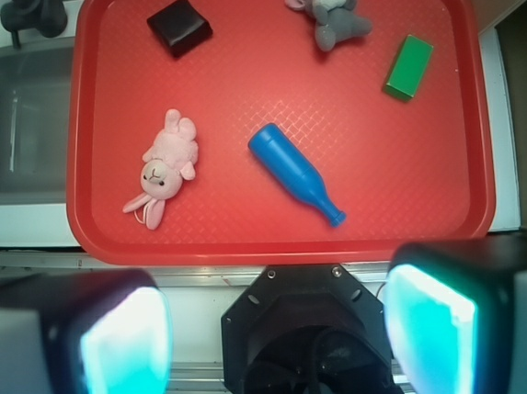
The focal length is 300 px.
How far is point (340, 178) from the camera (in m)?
0.302
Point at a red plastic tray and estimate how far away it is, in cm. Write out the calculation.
Position in the image: (441, 195)
Edges: (70, 117), (486, 108)
Apparent size = √((486 − 70)² + (117 − 108)²) = 416 px
Actual size ≈ 41.8 cm
Depth = focal length × actual size / apparent size = 300 × 41.8 / 416 = 30.1 cm
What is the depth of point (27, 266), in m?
0.290
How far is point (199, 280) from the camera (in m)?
0.290
